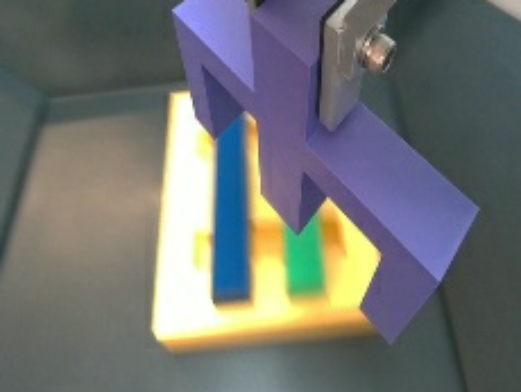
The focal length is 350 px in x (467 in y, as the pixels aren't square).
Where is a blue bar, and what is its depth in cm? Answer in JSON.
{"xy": [229, 277], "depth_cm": 33.3}
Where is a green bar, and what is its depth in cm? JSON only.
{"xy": [304, 266], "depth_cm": 33.5}
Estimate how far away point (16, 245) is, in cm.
44.1
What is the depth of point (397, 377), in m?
0.36
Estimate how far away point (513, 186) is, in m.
0.36
